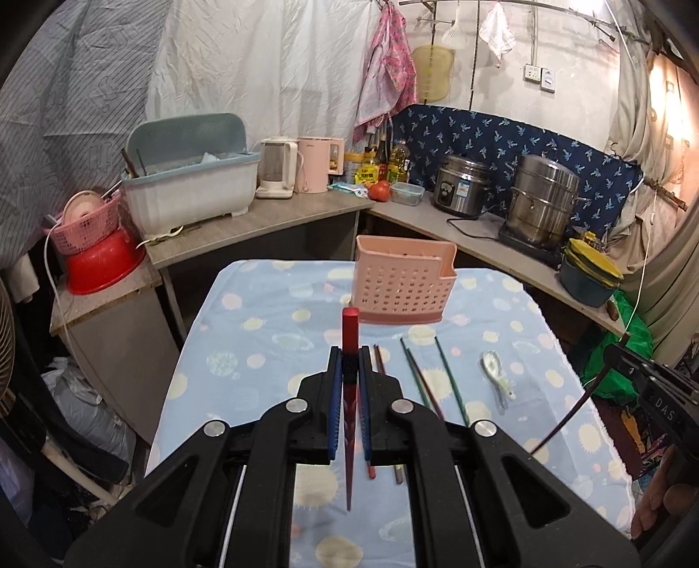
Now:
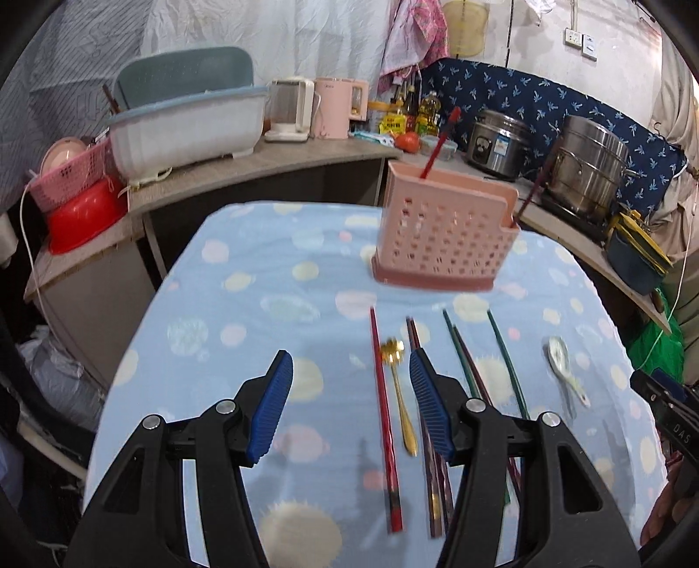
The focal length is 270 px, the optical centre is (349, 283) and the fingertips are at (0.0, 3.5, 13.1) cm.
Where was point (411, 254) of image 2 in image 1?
[375, 301]
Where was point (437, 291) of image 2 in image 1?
[396, 324]
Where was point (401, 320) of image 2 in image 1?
[370, 346]
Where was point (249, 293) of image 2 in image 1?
[263, 331]
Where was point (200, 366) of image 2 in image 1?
[235, 383]
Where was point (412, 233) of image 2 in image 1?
[375, 287]
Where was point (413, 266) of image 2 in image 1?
[377, 309]
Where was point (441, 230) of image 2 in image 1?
[394, 283]
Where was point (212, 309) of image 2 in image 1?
[237, 343]
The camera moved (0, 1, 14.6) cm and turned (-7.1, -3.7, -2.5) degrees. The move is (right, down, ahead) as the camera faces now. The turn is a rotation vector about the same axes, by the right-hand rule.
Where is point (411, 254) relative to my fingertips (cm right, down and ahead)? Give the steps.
Match in image 1: (375, 301)
Lens distortion: too large to triangulate
Depth ≈ 32.7 cm
Right of the camera ≈ 7.6 cm
Down from the camera ≈ -3.7 cm
Offset = (right, down, depth) - fingertips = (7.6, -3.7, 32.7) - (0.0, 3.5, 13.1) = (7.6, -7.2, 19.6) cm
Between the fingers? no
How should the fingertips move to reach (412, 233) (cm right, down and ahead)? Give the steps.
Match in image 1: (375, 287)
Lens distortion: small
With the camera's turn undone = (375, 287) rotated by (7.1, 3.7, 2.5) degrees = (393, 255)
Parallax in y = 255 - 233 = 22 px
Pixels from centre = 255 - 283 = -28 px
Depth = (focal length * move down - pixels from centre * move ahead) / parallax = (270 * 1 - (-28) * 14.6) / 22 = (270 - (-408.8)) / 22 = 678.8 / 22 = 30.9 cm
Right of the camera ≈ 7.4 cm
Down from the camera ≈ -5.9 cm
Offset = (right, down, depth) - fingertips = (7.4, -5.9, 30.9) - (0.0, 3.5, 13.1) = (7.4, -9.4, 17.8) cm
Between the fingers? no
